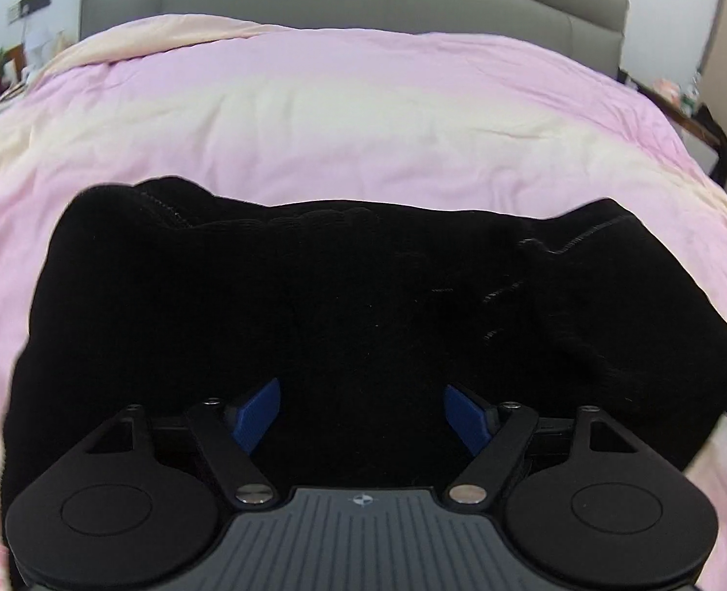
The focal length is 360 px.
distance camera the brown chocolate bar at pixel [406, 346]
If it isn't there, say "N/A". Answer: N/A
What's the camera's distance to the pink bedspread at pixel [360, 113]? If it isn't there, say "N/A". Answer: 39.2 cm.
